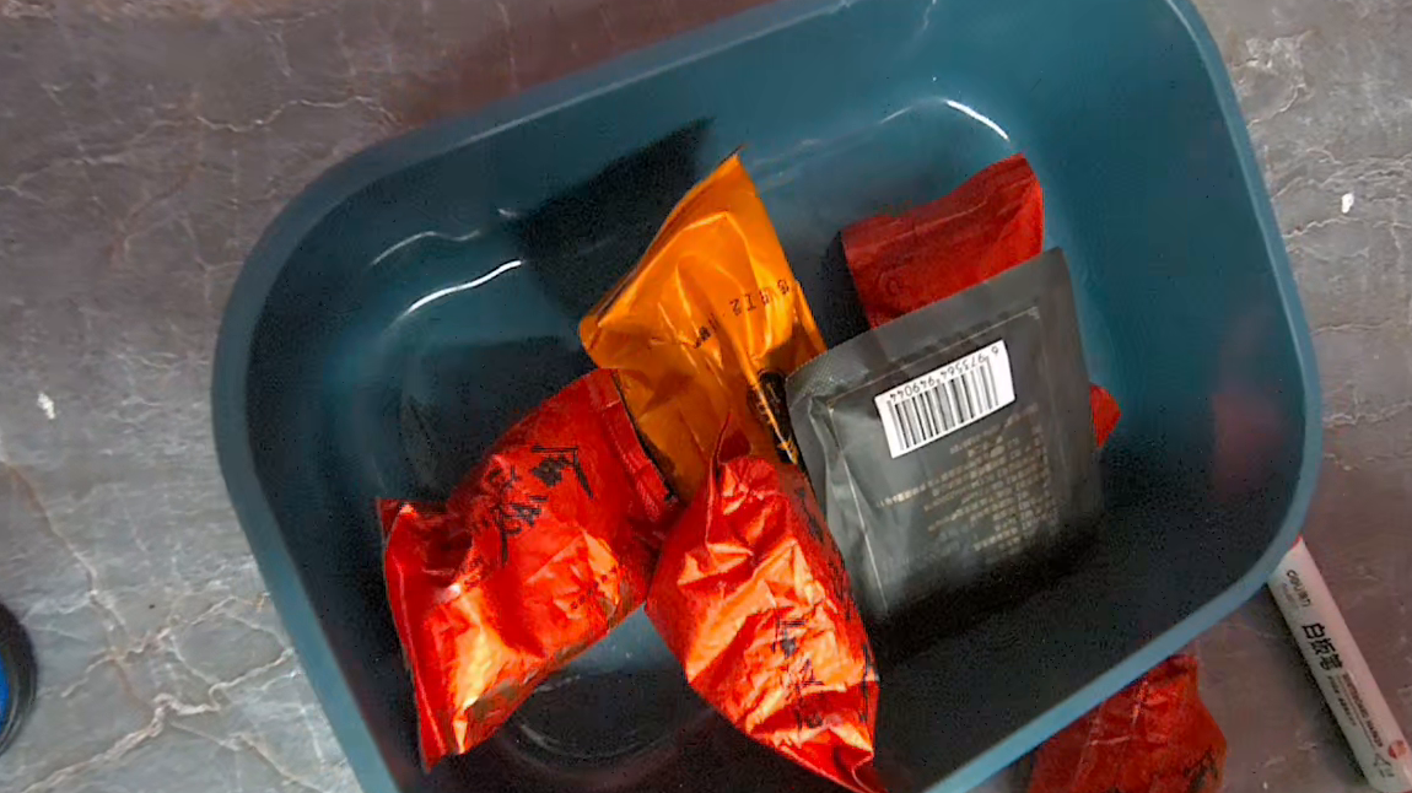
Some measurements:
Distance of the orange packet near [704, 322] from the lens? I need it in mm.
It's roughly 198 mm from the lens.
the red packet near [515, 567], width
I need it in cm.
My estimate is 4.4 cm.
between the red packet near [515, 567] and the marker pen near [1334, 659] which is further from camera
The marker pen.
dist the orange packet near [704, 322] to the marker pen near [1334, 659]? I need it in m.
approx 0.254 m
